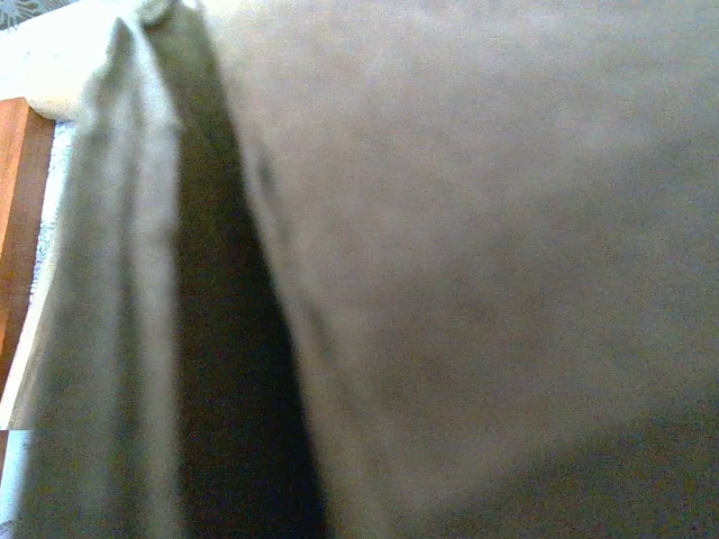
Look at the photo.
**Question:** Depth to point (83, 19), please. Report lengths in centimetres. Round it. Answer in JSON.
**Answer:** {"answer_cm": 27}

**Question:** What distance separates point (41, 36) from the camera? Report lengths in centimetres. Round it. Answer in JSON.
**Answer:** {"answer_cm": 27}

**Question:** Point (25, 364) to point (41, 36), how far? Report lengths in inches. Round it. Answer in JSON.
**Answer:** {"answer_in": 8}

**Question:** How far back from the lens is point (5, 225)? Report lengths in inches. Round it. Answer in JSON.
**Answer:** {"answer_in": 8}

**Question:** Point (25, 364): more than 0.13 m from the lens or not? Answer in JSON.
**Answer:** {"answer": true}

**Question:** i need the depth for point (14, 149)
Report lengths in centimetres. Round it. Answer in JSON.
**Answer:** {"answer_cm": 21}

